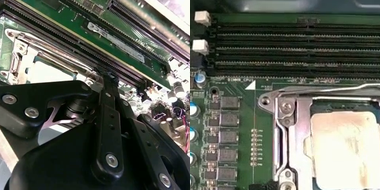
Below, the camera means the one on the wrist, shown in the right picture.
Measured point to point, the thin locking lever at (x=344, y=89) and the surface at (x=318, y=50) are 3.0 centimetres apart.
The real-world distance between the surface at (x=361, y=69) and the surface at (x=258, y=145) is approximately 8.1 centimetres.
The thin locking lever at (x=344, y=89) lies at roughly 18.5 centimetres from the camera.
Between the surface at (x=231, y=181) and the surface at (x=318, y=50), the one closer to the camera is the surface at (x=231, y=181).
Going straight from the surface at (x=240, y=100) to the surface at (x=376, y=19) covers 10.6 centimetres.
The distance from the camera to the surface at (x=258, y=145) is 17.4 centimetres.
